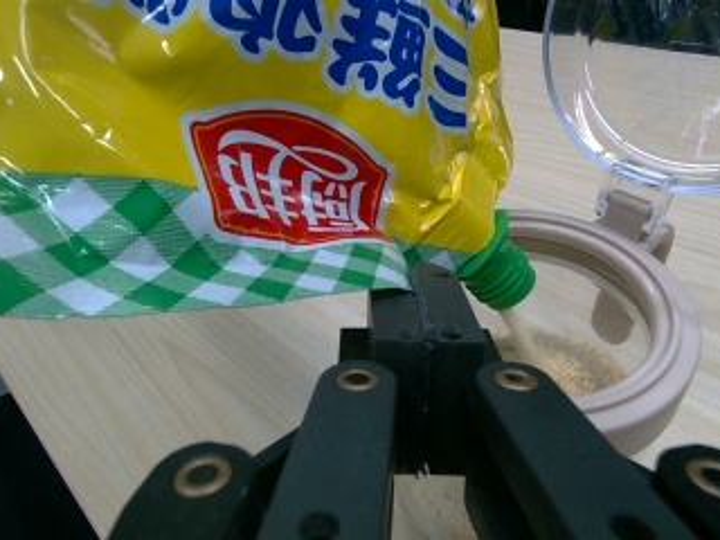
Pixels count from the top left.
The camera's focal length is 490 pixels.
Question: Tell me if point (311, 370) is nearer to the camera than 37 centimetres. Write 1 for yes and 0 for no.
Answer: 1

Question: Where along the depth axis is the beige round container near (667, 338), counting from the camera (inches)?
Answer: ~4.5 inches

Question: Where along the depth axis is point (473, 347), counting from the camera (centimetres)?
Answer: ~7.8 centimetres

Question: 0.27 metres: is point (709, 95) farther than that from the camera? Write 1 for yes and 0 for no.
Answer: 0

